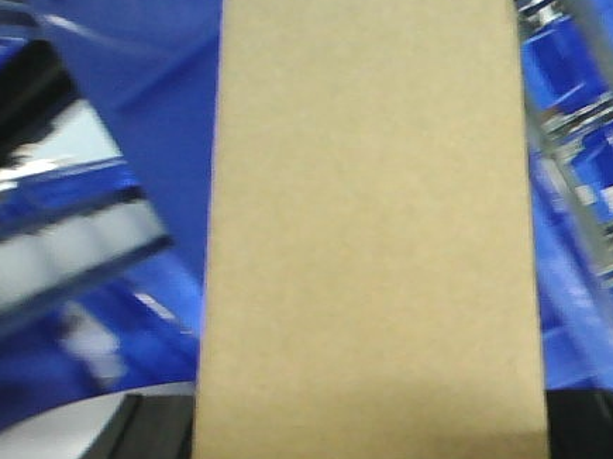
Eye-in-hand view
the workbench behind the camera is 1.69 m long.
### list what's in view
tan cardboard-like block, blurry blue surfaces, whitish items, black parts at the bottom edge

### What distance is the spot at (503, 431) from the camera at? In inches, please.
3.5 inches

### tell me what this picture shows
a plain tan cardboard-like block fills the middle of the view, with blurry blue surfaces and some whitish and grey things behind it.

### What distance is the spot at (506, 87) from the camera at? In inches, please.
4.1 inches

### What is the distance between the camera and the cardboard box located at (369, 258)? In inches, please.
3.8 inches

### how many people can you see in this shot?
there are no people in view.

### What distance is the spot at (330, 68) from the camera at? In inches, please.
4.1 inches

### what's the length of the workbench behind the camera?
1.69 m

